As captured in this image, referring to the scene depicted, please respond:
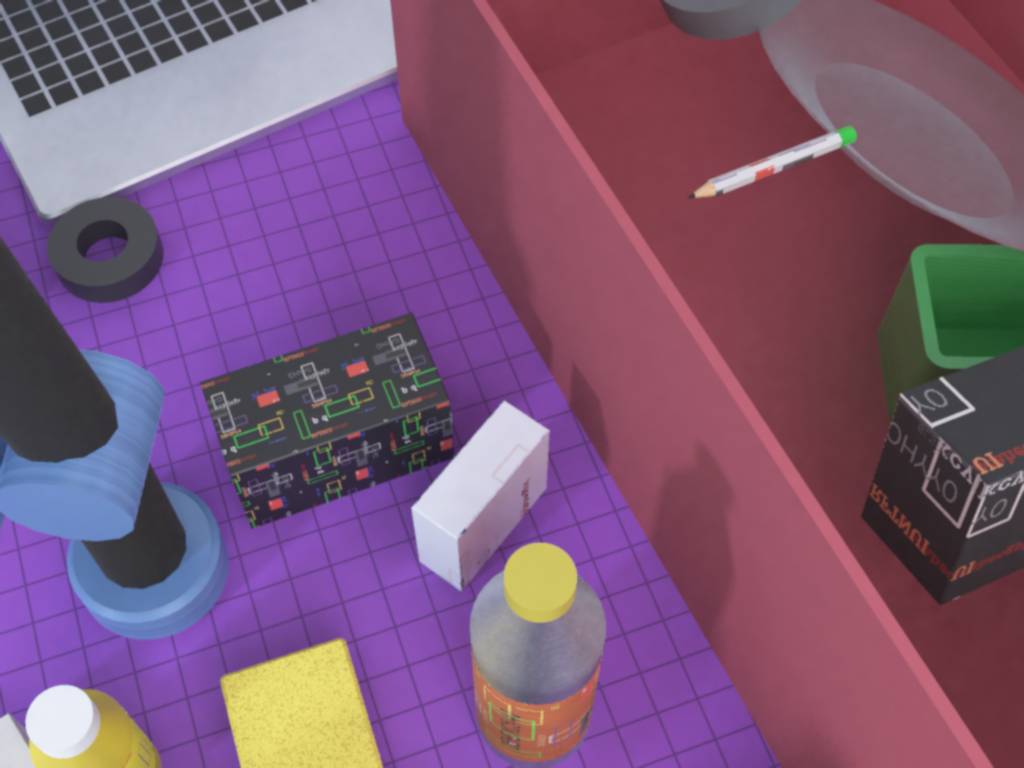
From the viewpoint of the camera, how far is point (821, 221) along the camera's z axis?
2.901ft

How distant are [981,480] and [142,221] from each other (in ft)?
1.735

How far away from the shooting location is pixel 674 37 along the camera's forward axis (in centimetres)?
96.3

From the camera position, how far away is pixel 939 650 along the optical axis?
743 mm

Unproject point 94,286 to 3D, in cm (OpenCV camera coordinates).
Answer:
(-25.5, -6.0, 84.0)

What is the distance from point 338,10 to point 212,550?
1.374ft

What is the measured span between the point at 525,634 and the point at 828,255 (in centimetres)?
39.9

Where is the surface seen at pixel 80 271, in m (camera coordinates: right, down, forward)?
(-0.266, -0.069, 0.845)

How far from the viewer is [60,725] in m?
0.620

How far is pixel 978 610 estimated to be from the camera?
0.754 m

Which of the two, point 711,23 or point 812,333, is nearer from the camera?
point 711,23

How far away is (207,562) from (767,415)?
0.333m

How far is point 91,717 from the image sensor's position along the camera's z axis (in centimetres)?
62.2

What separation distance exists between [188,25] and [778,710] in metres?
0.609

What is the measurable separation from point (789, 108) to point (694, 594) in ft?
1.208

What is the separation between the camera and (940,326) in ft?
2.749

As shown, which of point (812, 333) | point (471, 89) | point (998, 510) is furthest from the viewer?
point (812, 333)

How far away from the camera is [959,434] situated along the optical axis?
0.628 m

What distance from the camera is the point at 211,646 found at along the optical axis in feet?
2.450

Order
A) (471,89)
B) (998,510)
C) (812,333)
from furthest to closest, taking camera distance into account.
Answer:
1. (812,333)
2. (471,89)
3. (998,510)

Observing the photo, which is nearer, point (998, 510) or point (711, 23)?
point (998, 510)

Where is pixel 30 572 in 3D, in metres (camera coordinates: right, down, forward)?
(-0.269, 0.105, 0.768)

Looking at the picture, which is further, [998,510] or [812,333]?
[812,333]
